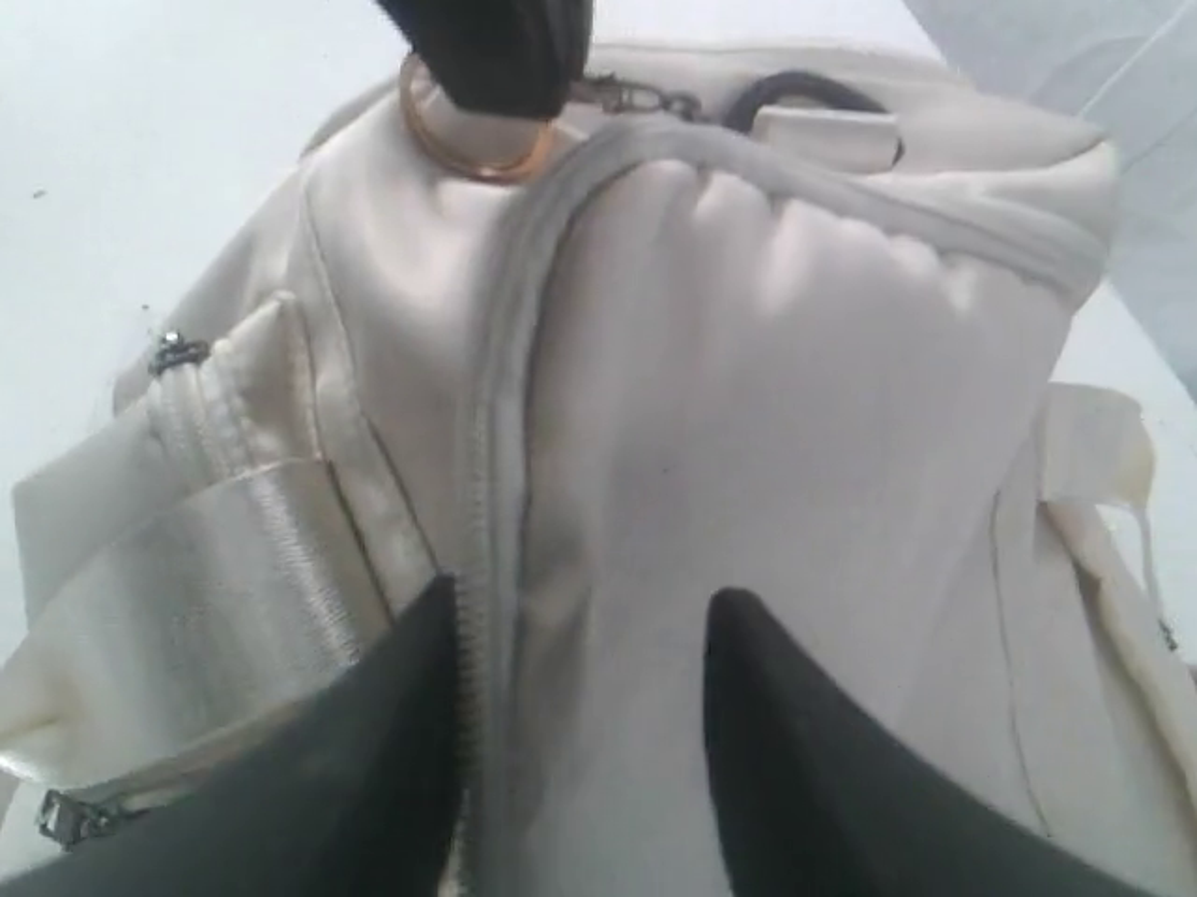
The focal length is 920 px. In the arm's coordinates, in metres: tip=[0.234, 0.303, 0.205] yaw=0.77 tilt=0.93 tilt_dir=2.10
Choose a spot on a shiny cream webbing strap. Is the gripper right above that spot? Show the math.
Shiny cream webbing strap: at (221, 612)
Where the gripper would land: (381, 827)
Gap right in the image ~ -0.048 m
Gap up in the image ~ 0.014 m
Image right, in the arm's axes = (cos(yaw), sin(yaw)) = (cos(0.77), sin(0.77)) = (0.718, 0.696)
Image up, in the arm's axes = (-sin(yaw), cos(yaw)) = (-0.696, 0.718)
Move = gap right * image right + gap up * image up = -0.048 * (0.718, 0.696) + 0.014 * (-0.696, 0.718) = (-0.044, -0.023) m
New position = tip + move = (0.234, 0.303) + (-0.044, -0.023) = (0.190, 0.280) m
Length of the move = sqrt((-0.044)**2 + (-0.023)**2) = 0.050 m
Lined up (within 0.02 m)? 0.050 >= 0.02, so no
